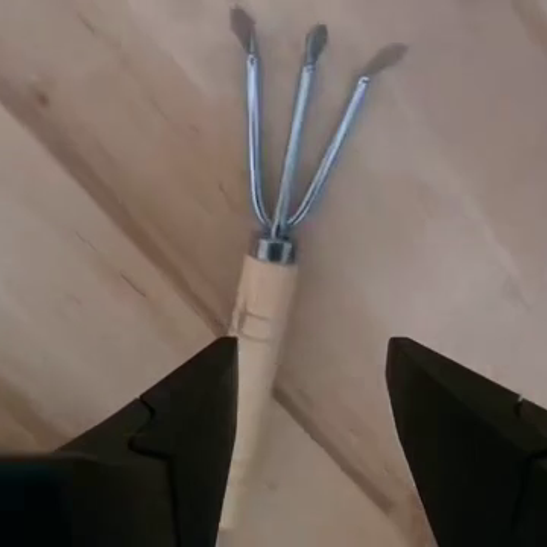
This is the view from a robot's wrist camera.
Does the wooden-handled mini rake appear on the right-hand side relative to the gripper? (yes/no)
No
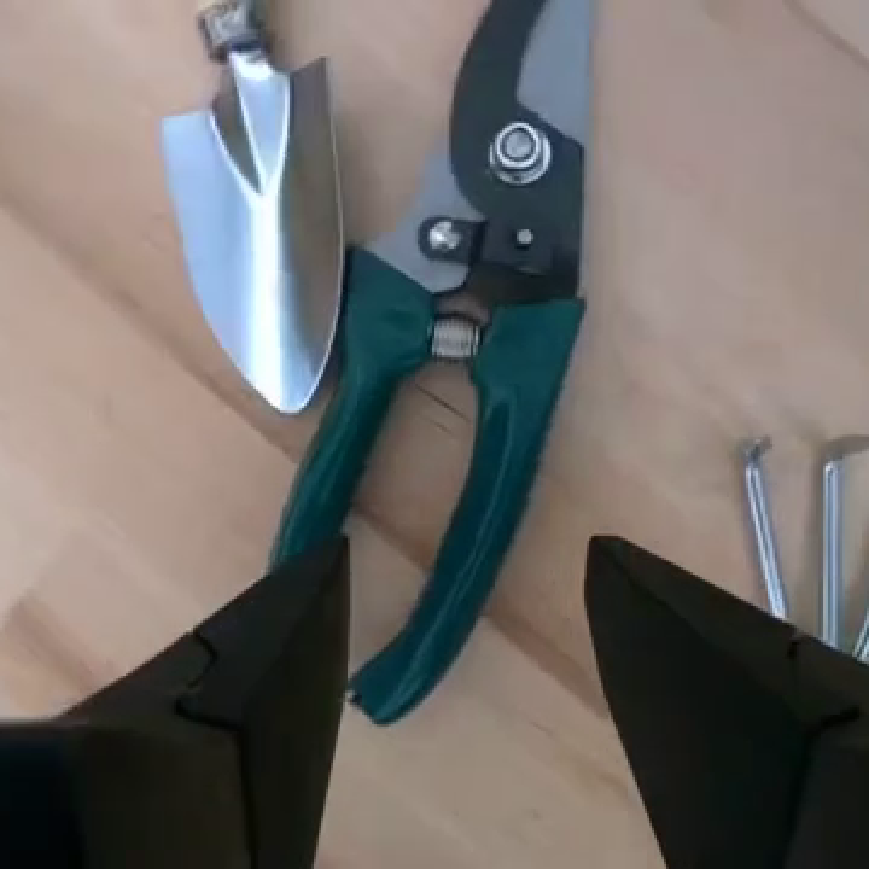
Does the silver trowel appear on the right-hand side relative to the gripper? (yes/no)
No
